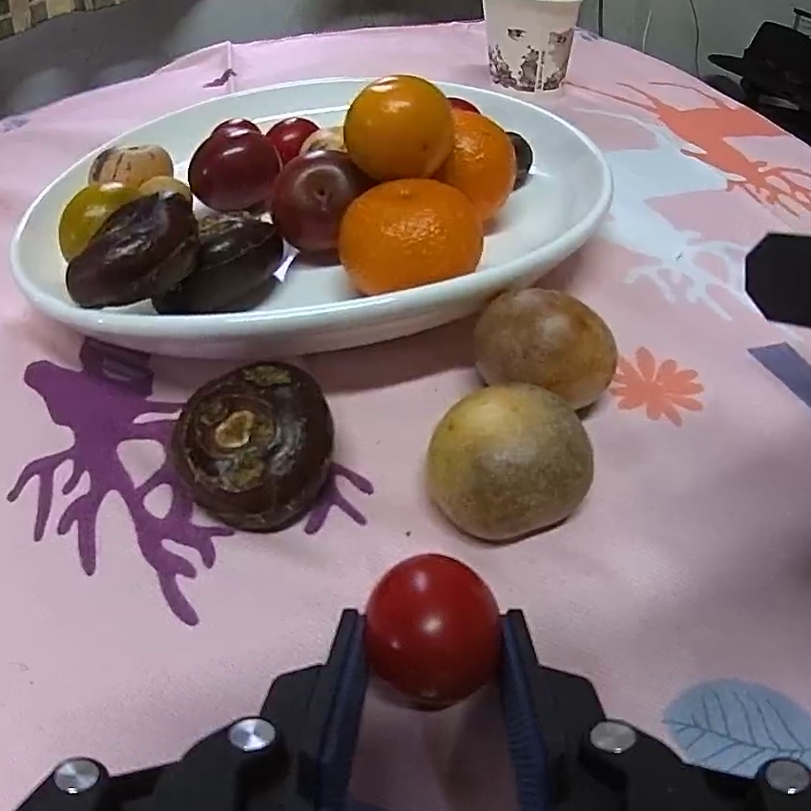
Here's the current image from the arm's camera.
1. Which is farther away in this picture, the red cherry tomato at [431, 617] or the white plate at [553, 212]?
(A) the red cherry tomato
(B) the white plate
B
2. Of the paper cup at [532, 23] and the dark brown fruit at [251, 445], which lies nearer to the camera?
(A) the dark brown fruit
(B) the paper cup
A
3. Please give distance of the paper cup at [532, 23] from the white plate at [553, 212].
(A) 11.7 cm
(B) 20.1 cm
B
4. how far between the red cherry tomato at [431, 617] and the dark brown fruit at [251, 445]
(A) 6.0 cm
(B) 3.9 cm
A
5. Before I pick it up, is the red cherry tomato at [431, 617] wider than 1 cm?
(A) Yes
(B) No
A
